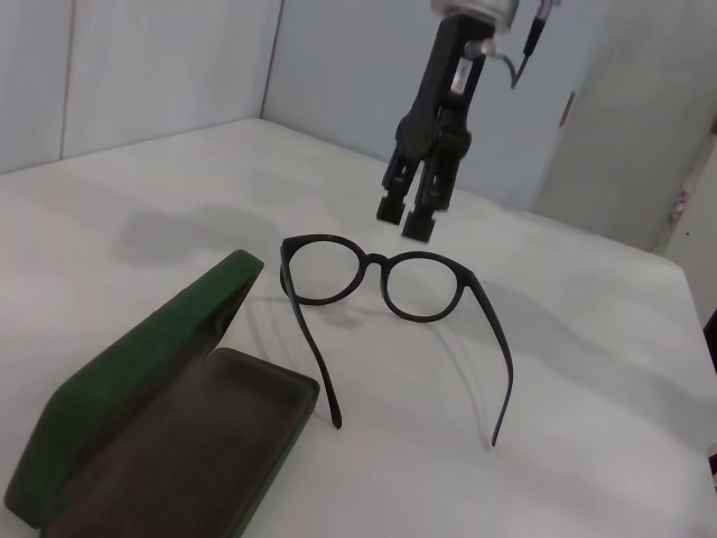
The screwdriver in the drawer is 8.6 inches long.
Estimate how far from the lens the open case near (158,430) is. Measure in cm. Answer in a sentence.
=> From the lens, the open case near (158,430) is about 33.6 cm away.
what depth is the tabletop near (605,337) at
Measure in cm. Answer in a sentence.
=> The range from the camera to the tabletop near (605,337) is 58.1 cm.
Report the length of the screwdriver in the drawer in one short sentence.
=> The screwdriver is 8.6 inches long.
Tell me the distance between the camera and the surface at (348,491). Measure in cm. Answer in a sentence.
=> The distance from the camera to the surface at (348,491) is 33.8 cm.
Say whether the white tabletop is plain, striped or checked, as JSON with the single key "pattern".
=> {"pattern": "plain"}
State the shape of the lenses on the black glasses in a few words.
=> Round
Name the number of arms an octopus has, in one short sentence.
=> An octopus has eight arms.
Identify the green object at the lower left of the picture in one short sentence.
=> It is an open hinged case.
